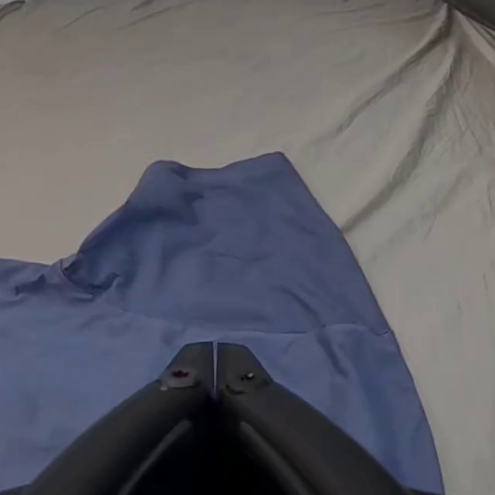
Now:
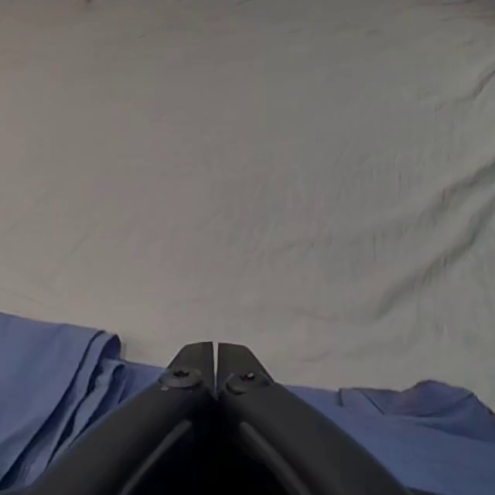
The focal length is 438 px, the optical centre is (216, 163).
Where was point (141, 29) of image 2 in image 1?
[1, 72]
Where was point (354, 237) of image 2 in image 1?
[97, 355]
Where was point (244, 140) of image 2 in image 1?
[32, 217]
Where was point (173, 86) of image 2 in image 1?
out of view
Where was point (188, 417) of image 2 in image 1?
on the gripper
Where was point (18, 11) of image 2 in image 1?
out of view
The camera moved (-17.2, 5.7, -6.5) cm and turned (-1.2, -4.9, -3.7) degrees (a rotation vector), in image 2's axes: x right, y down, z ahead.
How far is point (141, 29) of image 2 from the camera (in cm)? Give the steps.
Match in image 1: (1, 72)
Lens distortion: too large to triangulate
Estimated depth ~ 83.0 cm
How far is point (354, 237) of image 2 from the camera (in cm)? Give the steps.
Match in image 1: (97, 355)
Lens distortion: too large to triangulate
Estimated depth ~ 33.6 cm
